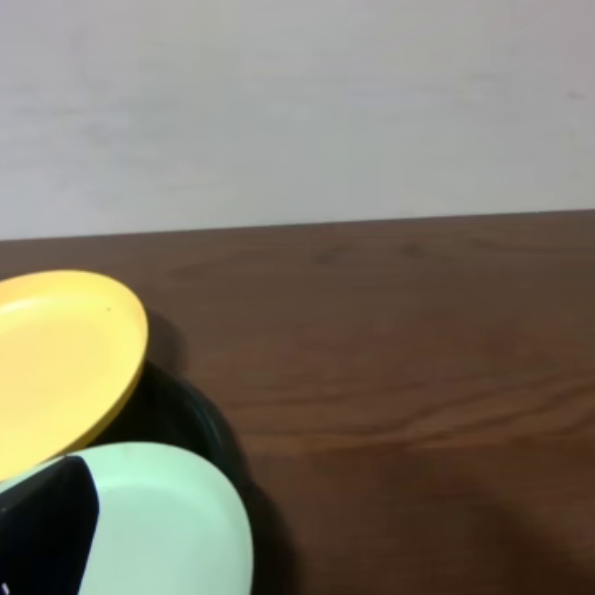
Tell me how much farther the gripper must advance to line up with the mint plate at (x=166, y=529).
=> 11.6 centimetres.
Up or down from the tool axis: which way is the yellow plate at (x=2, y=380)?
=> Down.
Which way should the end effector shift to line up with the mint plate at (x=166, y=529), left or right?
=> Left.
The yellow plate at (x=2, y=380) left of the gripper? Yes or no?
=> Yes.
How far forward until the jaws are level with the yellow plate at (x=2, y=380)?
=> 22.8 centimetres.
